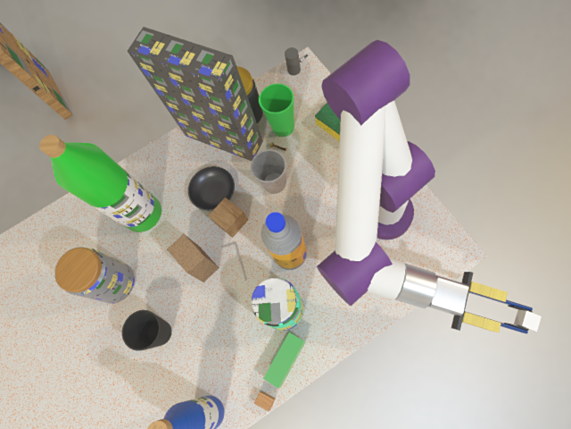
the bottle at 284,240 depth value ... 69 cm
the block at 527,320 depth value ... 63 cm
the cup at 277,103 depth value ... 92 cm
the bowl at 211,188 depth value ... 93 cm
the spot at 271,37 depth value ... 210 cm
the spot at 59,263 depth value ... 76 cm
